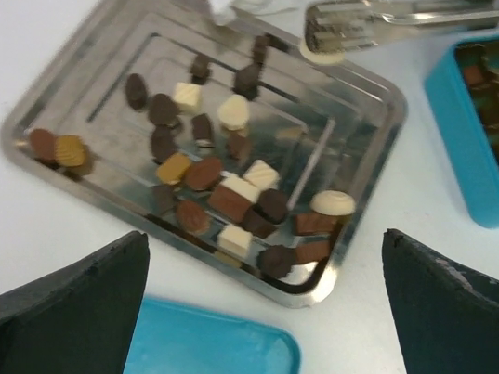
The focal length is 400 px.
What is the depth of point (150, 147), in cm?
38.1
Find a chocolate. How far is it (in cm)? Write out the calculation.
Location: (278, 256)
Endpoints: (261, 252), (291, 267)
Apparent size = √((291 - 261)² + (267 - 252)²) = 34 px
Actual size ≈ 3.0 cm
Depth = focal length · actual size / apparent size = 400 · 3.0 / 34 = 35.3 cm
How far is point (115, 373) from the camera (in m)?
0.115
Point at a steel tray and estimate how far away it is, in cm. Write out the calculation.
Location: (327, 110)
Endpoints: (61, 50), (365, 208)
Apparent size = √((365 - 61)² + (208 - 50)²) = 343 px
Actual size ≈ 35.2 cm
Depth = focal length · actual size / apparent size = 400 · 35.2 / 343 = 41.0 cm
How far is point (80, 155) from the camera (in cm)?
37.4
